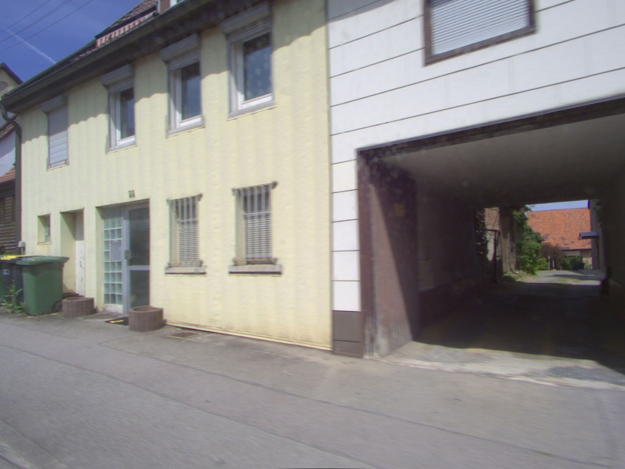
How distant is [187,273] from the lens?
6165 mm

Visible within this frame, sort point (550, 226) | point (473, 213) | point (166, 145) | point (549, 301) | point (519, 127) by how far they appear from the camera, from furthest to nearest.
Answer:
point (550, 226), point (473, 213), point (549, 301), point (166, 145), point (519, 127)

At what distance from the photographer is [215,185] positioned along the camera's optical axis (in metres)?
5.92

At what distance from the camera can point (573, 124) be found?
342 centimetres

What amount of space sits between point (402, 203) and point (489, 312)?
12.8 ft

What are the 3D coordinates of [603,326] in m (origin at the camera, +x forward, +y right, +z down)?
(6.09, 4.73, 1.43)

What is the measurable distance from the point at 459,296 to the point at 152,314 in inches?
237

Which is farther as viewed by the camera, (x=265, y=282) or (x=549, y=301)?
(x=549, y=301)

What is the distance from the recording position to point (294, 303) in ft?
16.5

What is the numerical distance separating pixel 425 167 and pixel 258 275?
109 inches

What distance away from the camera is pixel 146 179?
22.3ft

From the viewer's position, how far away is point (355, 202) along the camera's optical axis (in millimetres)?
4610

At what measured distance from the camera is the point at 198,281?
6020 mm

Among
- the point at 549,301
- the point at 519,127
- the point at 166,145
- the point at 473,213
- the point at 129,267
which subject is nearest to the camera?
the point at 519,127

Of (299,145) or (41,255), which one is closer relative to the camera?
(299,145)

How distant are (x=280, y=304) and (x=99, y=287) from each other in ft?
14.5

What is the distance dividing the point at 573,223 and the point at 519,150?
49.5 meters

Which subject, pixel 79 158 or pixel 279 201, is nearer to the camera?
pixel 279 201

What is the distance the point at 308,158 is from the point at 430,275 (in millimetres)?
3013

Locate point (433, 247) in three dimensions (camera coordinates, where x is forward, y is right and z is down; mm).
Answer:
(6959, 2210, 224)

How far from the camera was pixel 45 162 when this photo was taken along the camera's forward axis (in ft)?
28.7

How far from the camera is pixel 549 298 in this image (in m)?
9.90

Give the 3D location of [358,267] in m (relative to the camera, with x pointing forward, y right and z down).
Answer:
(4.54, 0.55, 0.37)
